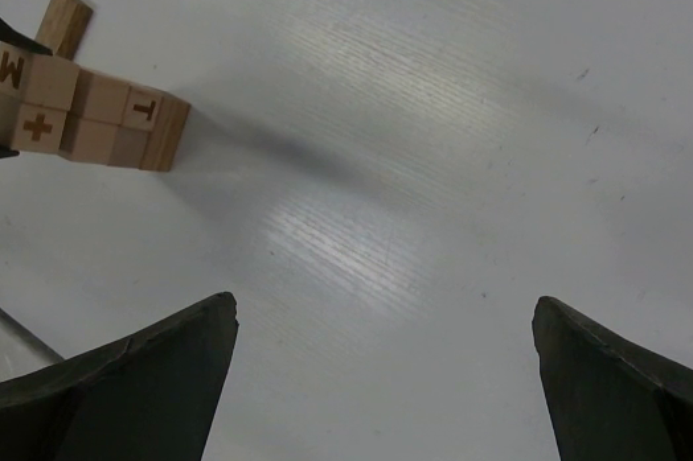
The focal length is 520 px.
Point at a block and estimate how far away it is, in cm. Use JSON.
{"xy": [40, 79], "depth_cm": 29.8}
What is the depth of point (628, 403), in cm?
8.5
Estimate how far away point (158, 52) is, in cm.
41.7
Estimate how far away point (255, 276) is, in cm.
40.0
